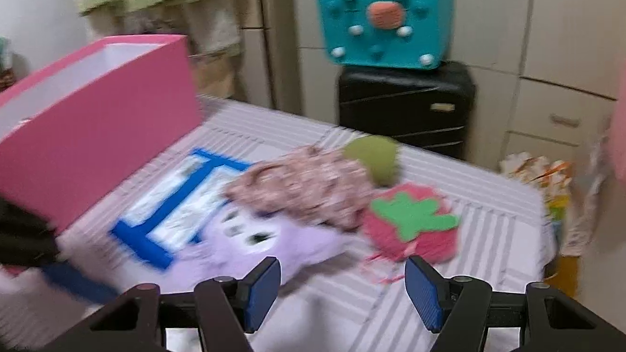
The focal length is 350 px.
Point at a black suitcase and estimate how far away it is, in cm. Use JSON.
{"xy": [406, 112], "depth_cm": 86.0}
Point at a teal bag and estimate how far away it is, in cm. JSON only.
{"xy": [387, 22], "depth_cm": 74.8}
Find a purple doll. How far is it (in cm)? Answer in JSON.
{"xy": [271, 240], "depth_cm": 20.5}
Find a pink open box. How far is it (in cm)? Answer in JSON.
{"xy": [86, 122], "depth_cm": 25.3}
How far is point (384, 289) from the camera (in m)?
0.219
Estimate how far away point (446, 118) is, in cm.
83.8
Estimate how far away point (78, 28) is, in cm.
113.2
